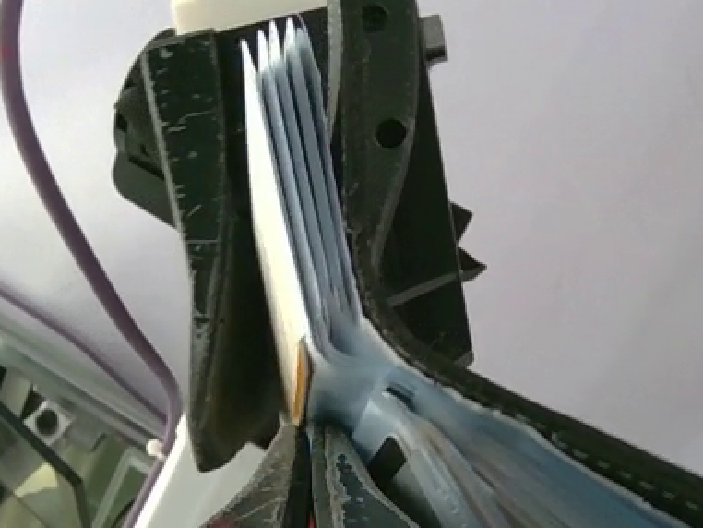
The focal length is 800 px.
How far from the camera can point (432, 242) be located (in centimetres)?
21.6

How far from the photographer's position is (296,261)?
15.9 centimetres

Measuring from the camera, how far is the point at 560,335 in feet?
2.138

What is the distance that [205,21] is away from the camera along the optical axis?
23.8cm

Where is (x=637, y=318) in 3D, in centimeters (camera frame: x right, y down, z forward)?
(22.5, 4.4, 63.2)

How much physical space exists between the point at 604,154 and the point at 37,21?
0.474m

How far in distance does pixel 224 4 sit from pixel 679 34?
1.396 ft

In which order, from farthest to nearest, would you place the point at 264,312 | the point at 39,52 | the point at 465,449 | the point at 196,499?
the point at 39,52 → the point at 196,499 → the point at 264,312 → the point at 465,449

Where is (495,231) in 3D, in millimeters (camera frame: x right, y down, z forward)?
(114, -25, 640)

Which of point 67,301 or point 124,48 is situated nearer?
point 124,48

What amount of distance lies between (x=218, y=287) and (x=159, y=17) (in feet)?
1.732

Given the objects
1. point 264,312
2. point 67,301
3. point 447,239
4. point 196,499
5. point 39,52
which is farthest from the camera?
point 67,301

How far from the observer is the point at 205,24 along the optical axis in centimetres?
23.8

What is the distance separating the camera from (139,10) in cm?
65.3

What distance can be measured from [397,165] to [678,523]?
0.105 meters

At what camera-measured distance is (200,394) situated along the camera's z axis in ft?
0.531

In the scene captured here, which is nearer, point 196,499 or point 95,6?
point 196,499

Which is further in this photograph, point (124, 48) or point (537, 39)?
point (124, 48)

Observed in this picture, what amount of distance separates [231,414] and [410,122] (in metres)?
0.084

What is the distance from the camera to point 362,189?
0.181 m

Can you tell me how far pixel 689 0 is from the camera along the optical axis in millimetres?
555

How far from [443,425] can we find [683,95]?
0.514 metres

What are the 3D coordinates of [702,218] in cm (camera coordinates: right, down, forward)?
(25.8, -3.2, 59.5)
